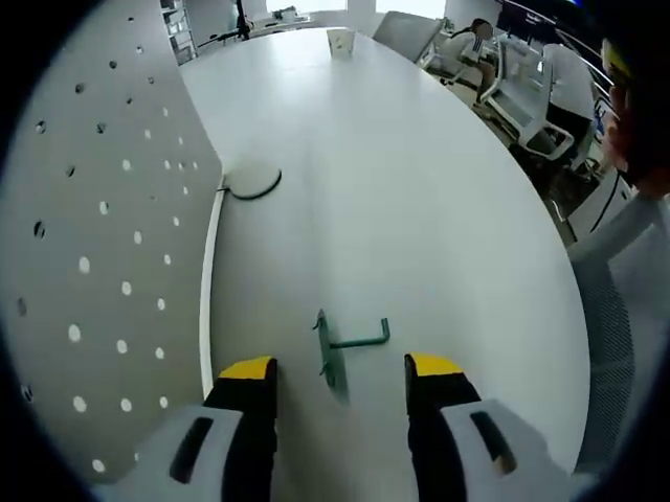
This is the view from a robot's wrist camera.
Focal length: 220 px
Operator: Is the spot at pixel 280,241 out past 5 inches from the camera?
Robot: yes
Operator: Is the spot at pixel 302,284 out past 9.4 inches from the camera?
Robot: no
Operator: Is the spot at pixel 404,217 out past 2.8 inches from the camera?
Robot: yes
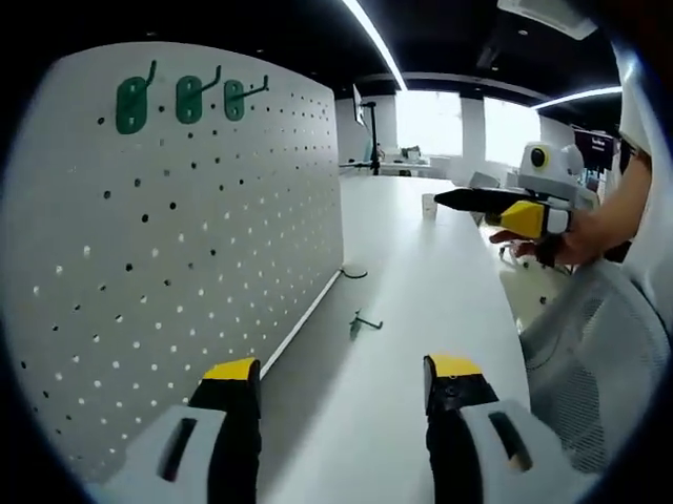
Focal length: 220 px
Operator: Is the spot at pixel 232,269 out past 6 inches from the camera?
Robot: yes
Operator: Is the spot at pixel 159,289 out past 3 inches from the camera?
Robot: yes
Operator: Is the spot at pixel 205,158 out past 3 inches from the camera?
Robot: yes
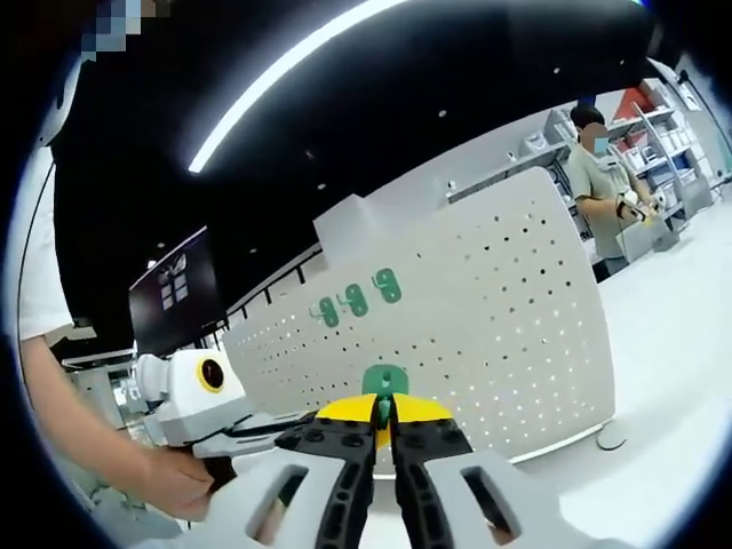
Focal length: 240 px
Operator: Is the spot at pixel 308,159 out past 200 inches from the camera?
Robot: no
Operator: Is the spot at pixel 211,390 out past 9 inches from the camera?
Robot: no
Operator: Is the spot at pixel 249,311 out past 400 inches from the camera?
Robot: no
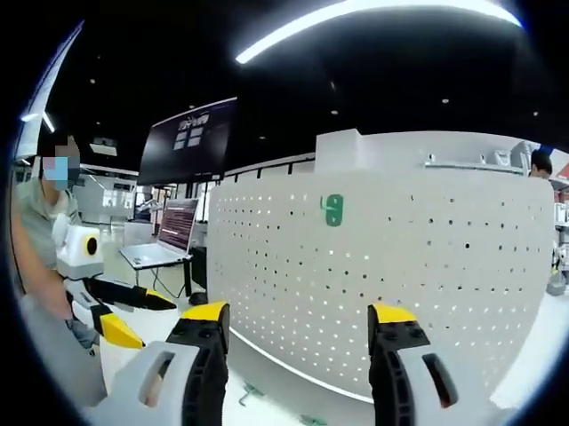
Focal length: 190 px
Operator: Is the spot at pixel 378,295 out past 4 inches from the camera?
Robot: yes
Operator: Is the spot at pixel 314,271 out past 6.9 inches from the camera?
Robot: yes
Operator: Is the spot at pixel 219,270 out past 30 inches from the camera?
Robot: no
